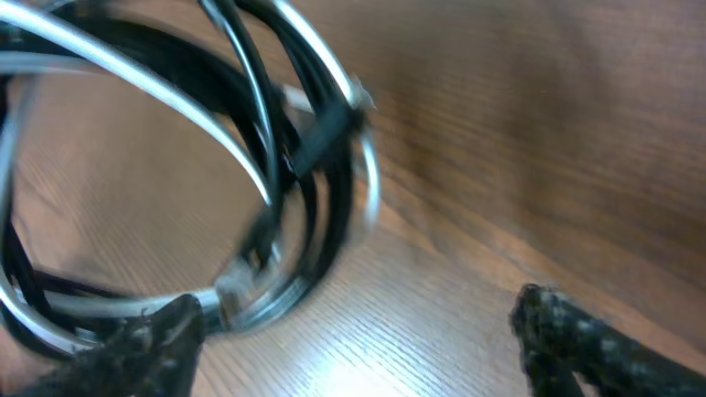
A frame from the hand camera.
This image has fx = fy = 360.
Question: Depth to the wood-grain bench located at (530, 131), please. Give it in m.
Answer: roughly 0.224 metres

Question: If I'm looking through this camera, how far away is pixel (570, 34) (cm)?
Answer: roughly 22.8 centimetres

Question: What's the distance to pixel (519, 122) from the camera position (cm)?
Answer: roughly 22.8 centimetres

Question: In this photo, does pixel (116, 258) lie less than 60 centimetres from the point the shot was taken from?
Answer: yes

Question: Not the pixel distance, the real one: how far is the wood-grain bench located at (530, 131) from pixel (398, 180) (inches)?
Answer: roughly 3.5 inches

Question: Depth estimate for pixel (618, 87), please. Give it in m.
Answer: roughly 0.209 metres

